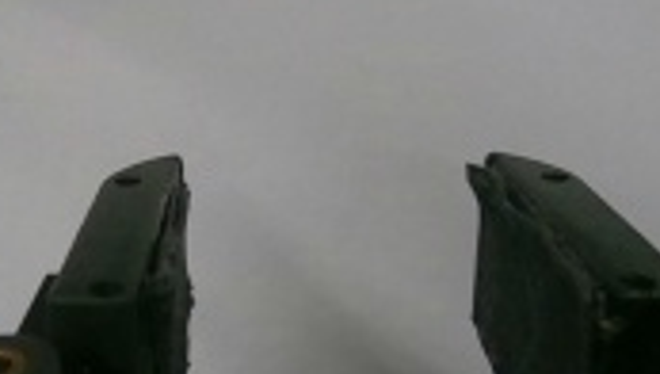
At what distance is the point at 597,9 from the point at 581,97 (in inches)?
0.84

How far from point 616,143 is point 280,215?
6.0 cm

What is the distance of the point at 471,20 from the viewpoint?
0.16m

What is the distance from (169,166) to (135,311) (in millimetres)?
30

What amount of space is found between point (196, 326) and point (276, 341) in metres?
0.01

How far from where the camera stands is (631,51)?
15.9 centimetres

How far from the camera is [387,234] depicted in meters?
0.14

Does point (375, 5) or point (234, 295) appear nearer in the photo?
point (234, 295)

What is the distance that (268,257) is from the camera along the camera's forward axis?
14.1 cm

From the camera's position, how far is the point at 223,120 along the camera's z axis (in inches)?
6.06

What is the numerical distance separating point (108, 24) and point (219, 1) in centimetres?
2.3

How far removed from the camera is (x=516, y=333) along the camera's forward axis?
0.09 metres

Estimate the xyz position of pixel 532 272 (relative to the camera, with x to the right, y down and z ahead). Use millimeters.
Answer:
(20, 8, 84)

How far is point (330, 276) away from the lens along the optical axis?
13.9 cm

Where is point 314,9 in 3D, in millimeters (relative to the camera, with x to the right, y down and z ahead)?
(-3, -36, 165)

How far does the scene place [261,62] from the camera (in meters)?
0.16

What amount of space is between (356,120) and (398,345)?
4.3cm

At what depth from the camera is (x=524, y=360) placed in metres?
0.09

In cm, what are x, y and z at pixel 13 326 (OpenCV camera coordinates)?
(-5.3, 2.3, 13.6)
